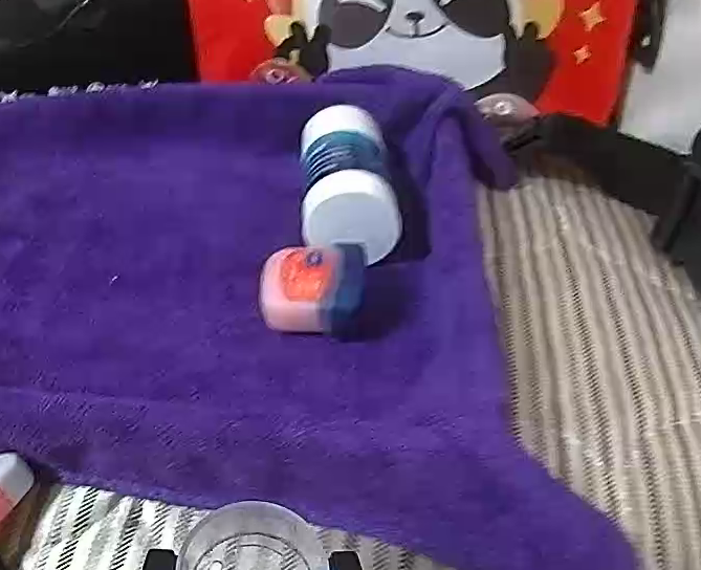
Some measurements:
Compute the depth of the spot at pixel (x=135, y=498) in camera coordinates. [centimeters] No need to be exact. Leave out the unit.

17

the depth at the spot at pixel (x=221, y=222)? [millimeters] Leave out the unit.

273

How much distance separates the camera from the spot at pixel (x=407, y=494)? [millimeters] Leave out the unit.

153

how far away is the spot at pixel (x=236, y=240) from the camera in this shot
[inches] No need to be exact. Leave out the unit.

10

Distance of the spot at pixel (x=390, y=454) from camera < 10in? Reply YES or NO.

YES

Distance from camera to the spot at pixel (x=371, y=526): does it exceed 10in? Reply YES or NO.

NO

